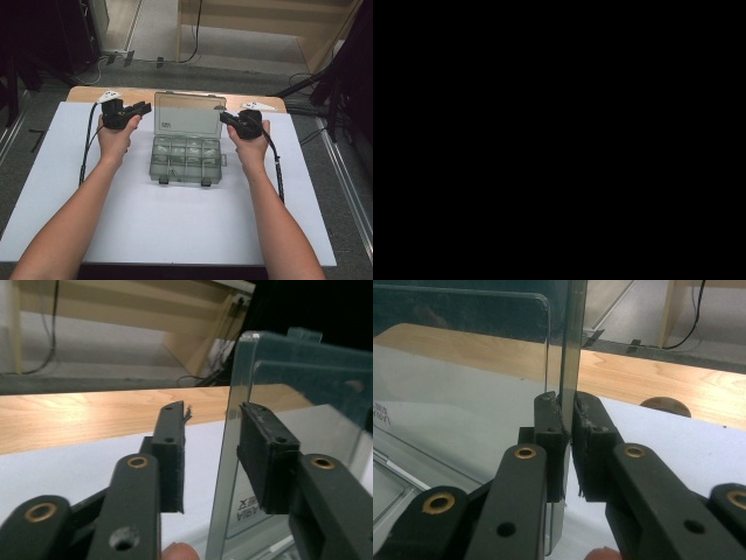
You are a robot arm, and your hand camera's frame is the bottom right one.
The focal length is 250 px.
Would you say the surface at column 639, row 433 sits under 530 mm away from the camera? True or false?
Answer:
true
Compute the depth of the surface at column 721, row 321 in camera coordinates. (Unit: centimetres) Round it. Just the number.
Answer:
157
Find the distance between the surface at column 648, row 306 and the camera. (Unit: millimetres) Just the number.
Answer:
1839
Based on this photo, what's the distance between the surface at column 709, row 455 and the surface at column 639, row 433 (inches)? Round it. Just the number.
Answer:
2
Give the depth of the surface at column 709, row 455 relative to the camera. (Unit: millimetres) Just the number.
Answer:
197
